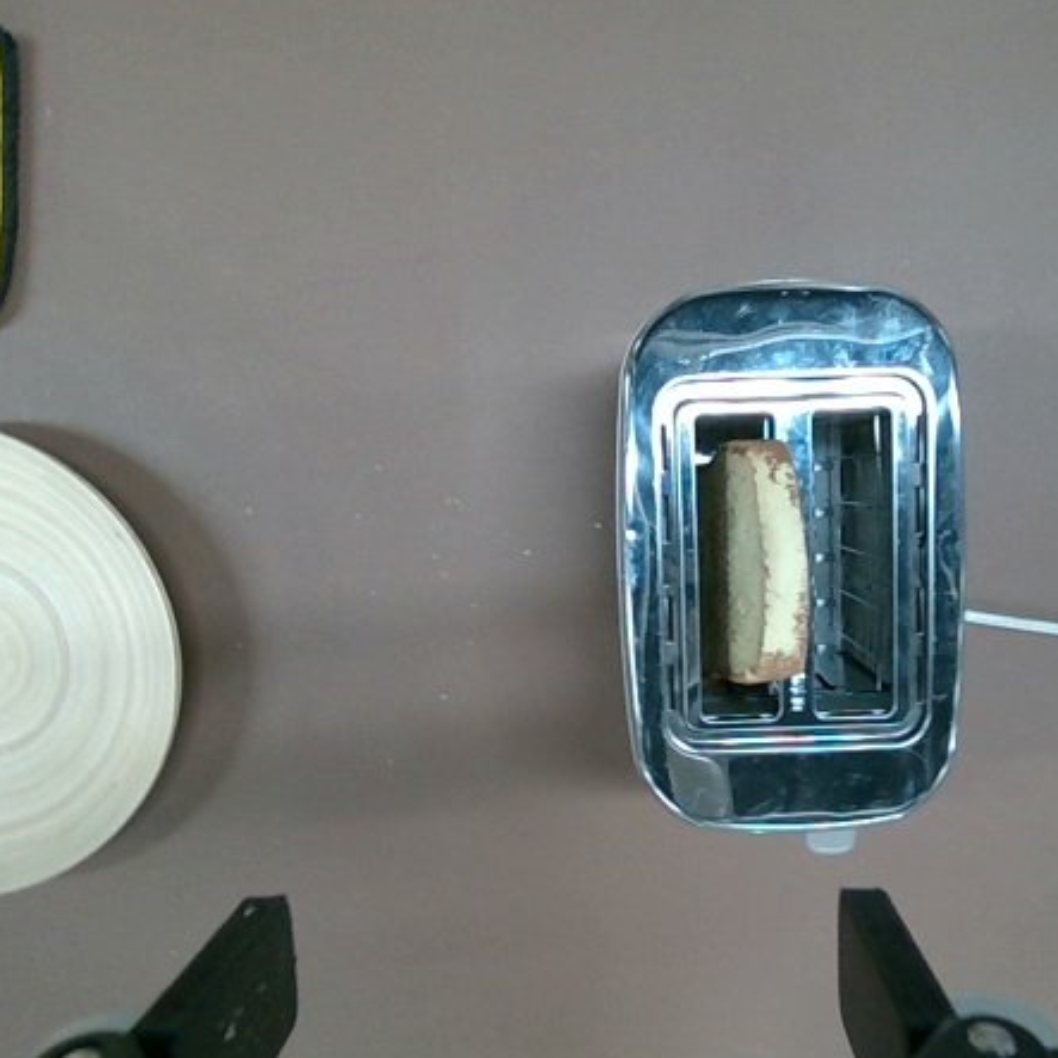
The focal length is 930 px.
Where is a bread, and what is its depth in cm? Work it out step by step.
Pixel: (753, 543)
Opposite edges: (752, 440), (757, 681)
Size in the image = √((757 − 752)² + (681 − 440)²) = 241 px
True size ≈ 10.0 cm
Depth = focal length × true size ÷ size in the image = 930 × 10.0 ÷ 241 = 38.6 cm
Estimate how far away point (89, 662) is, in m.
0.576
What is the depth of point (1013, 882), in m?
0.605
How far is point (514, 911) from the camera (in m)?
0.614
